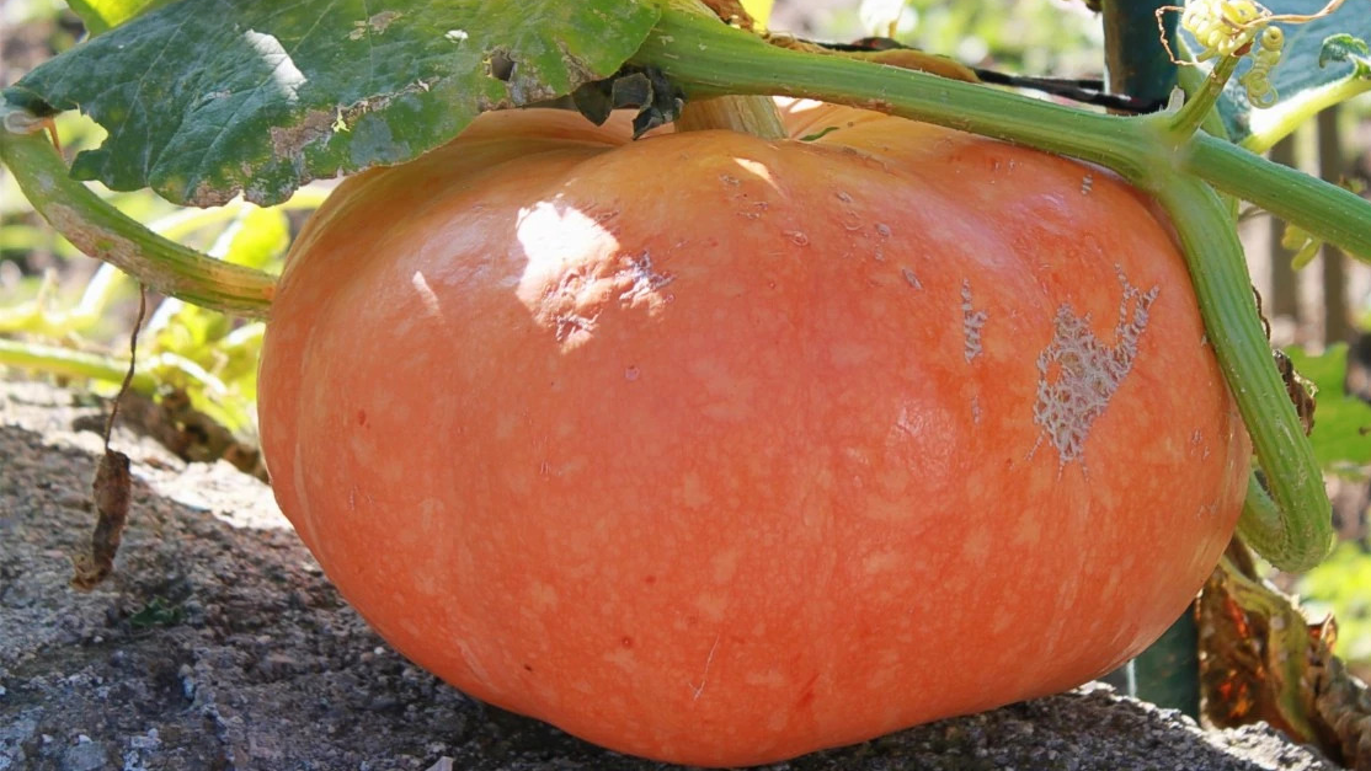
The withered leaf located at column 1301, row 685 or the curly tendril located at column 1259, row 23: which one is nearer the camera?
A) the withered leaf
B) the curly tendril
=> B
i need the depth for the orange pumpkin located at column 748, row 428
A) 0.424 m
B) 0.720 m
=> B
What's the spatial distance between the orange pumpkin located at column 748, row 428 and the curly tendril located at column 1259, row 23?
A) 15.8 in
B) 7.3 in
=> B
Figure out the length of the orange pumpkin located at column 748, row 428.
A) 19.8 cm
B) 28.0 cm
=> B
